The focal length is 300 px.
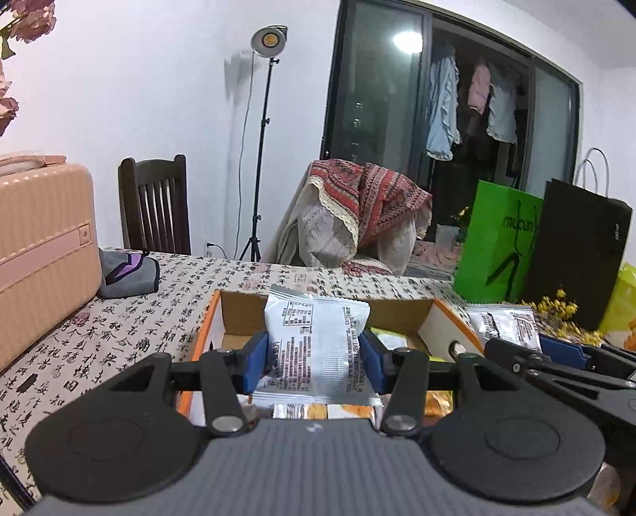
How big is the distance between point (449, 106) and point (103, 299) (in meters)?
2.760

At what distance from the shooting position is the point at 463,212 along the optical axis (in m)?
3.356

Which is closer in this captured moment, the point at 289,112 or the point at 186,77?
the point at 186,77

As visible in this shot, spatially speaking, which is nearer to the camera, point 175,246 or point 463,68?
point 175,246

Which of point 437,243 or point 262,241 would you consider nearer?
point 262,241

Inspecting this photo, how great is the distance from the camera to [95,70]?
443 mm

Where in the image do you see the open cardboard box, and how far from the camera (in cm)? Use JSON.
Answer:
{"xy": [398, 313], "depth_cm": 43.3}

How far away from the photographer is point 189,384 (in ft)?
0.295

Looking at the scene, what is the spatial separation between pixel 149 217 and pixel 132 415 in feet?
3.078

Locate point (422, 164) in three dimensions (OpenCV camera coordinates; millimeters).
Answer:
(768, -719, 1965)

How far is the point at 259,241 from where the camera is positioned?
5.956ft

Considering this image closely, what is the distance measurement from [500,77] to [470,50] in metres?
0.508

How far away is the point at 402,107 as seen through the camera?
5.917 ft

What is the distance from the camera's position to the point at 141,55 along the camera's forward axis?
603mm

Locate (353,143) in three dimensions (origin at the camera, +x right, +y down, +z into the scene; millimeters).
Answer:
(253, -820, 1888)

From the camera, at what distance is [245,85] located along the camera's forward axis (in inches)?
59.82

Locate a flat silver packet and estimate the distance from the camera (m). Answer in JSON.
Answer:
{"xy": [318, 349], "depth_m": 0.137}

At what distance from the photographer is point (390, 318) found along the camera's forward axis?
434mm

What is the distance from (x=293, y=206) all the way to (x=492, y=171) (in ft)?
9.439
